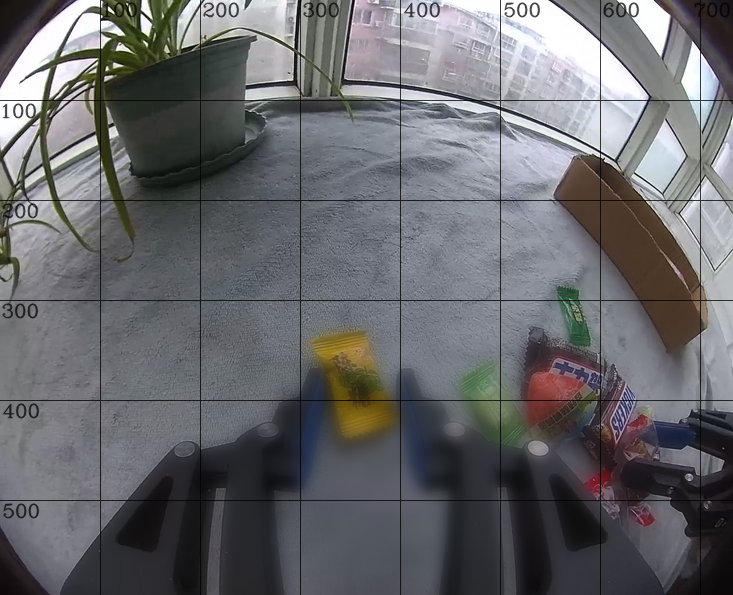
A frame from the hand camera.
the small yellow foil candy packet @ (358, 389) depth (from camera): 12.0 centimetres
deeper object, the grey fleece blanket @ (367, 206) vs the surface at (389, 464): the grey fleece blanket @ (367, 206)
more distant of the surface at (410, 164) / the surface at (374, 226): the surface at (410, 164)
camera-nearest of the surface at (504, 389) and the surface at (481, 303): the surface at (504, 389)
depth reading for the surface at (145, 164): 16.7 centimetres
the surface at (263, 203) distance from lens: 18.5 centimetres
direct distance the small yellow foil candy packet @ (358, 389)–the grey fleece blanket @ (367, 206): 13.2 centimetres
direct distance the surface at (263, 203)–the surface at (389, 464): 18.1 centimetres
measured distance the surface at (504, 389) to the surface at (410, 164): 20.4 centimetres
